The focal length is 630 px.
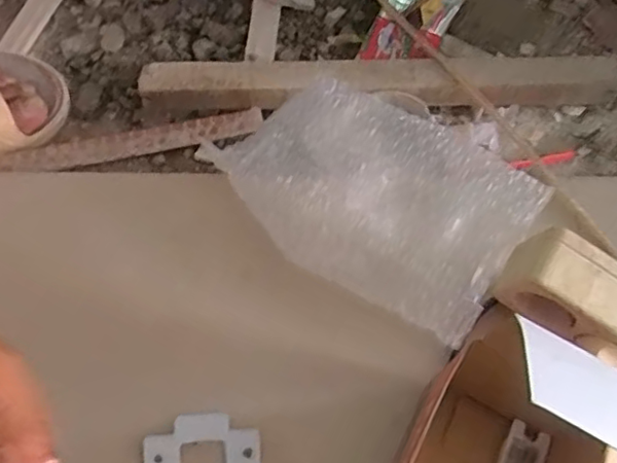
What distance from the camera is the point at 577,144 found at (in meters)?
0.51

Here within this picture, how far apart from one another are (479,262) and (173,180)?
0.24 metres

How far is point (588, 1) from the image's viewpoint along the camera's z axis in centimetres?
57.4

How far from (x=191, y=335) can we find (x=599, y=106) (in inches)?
14.93

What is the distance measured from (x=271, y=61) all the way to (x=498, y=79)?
194mm

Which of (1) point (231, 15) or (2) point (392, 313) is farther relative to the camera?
(1) point (231, 15)

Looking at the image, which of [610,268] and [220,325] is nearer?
[610,268]

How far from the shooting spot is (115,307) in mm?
456

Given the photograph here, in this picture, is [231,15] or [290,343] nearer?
[290,343]

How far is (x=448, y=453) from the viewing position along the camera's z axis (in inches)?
14.50

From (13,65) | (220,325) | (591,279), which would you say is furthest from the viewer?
(13,65)

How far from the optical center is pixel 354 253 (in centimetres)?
38.9

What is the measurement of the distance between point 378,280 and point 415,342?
5.4cm

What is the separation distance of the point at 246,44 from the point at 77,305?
26.6 centimetres

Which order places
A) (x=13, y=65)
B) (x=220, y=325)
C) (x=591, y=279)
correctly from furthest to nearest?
(x=13, y=65) > (x=220, y=325) > (x=591, y=279)

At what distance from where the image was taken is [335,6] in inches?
23.75

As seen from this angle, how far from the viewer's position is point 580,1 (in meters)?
0.57

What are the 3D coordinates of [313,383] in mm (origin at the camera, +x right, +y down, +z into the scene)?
(3, 100, 413)

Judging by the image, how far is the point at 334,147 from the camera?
1.418 ft

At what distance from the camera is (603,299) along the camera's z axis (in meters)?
0.35

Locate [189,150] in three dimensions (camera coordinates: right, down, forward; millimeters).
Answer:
(-101, -69, 536)

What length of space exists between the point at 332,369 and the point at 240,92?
0.25 metres

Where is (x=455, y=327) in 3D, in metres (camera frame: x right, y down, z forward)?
(0.085, 0.056, 0.363)
